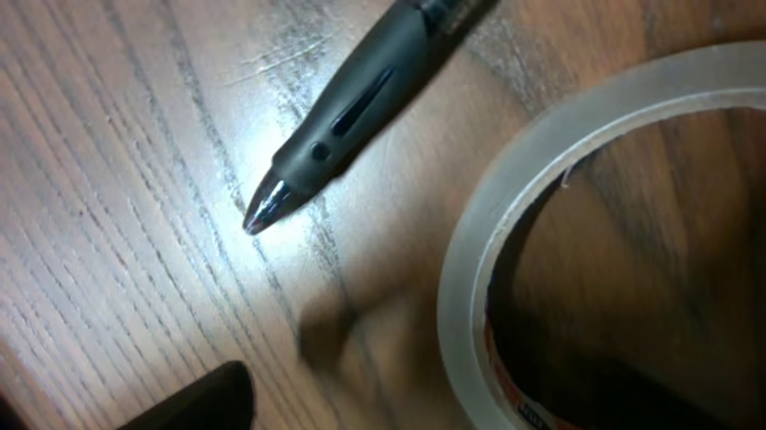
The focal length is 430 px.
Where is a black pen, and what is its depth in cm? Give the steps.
Position in the image: (400, 55)
Edges: (328, 84), (379, 129)
Size in the image = √((379 - 328)² + (129 - 84)²) = 68 px
Actual size ≈ 1.2 cm
Distance = focal length · actual size / size in the image = 430 · 1.2 / 68 = 7.6 cm
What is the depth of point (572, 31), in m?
0.07
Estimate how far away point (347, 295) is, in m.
0.10
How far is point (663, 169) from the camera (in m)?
0.08
